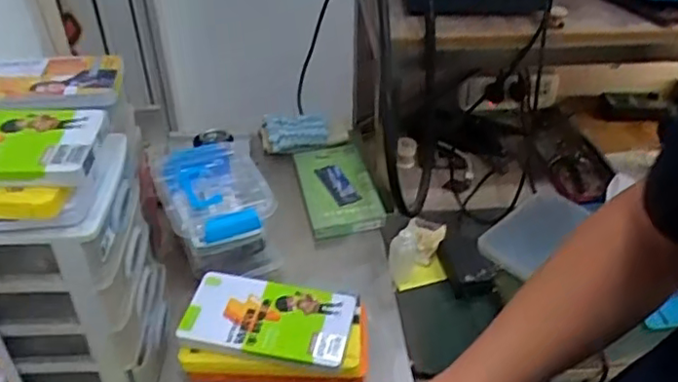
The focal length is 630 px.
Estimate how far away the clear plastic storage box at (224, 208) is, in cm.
84.0
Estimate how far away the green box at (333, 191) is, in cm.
96.7
